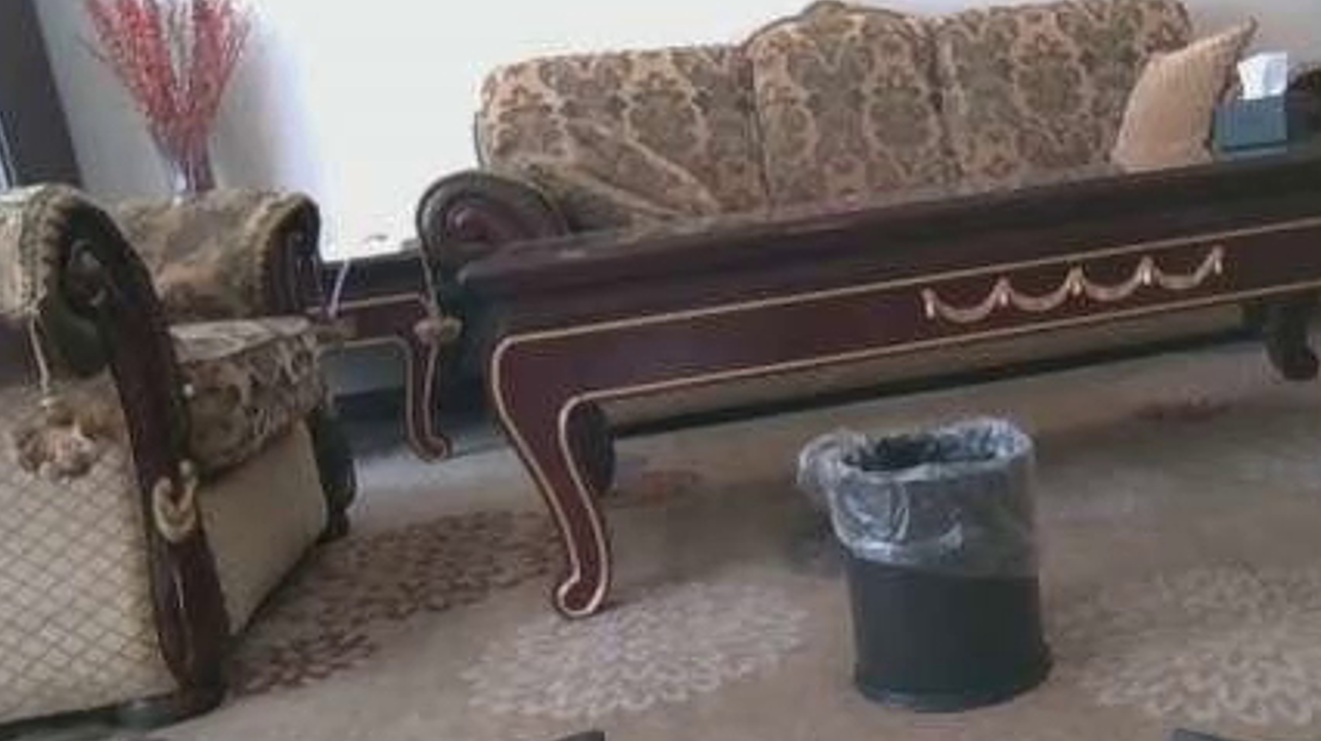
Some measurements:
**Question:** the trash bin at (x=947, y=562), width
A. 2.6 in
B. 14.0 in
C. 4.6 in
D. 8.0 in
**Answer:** D. 8.0 in

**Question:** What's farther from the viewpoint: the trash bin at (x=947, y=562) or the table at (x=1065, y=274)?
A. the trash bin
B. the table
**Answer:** B. the table

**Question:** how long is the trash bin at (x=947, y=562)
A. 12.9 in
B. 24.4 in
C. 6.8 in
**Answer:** A. 12.9 in

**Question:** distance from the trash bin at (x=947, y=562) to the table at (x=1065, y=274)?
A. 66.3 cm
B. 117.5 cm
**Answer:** A. 66.3 cm

